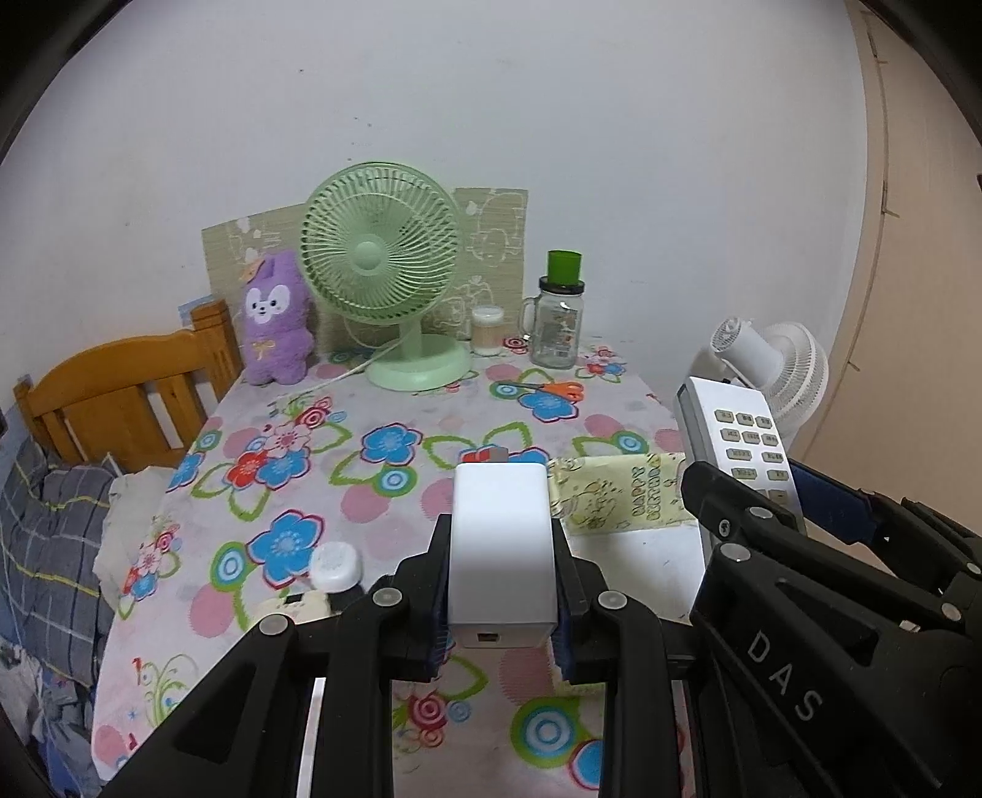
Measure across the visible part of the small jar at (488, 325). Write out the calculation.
Real size ≈ 8.7 cm
Edge pixels: (488, 306), (488, 356)
Apparent size = 356 − 306 = 50 px
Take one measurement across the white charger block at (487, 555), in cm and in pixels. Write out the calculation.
Real size ≈ 2.5 cm
Edge pixels: (450, 555), (553, 555)
Apparent size = 553 − 450 = 103 px
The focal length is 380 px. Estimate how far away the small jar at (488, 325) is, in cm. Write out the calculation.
Distance from the camera = focal length × real size / apparent size = 380 × 8.7 / 50 = 66.1 cm
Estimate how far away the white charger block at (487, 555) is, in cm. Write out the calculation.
Distance from the camera = focal length × real size / apparent size = 380 × 2.5 / 103 = 9.2 cm
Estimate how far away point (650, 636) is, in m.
0.061
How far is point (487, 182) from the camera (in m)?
0.535
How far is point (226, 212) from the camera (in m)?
0.453
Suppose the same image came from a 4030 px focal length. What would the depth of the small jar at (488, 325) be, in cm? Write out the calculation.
Distance from the camera = focal length × real size / apparent size = 4030 × 8.7 / 50 = 701.2 cm
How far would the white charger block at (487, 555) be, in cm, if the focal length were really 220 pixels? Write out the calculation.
Distance from the camera = focal length × real size / apparent size = 220 × 2.5 / 103 = 5.3 cm
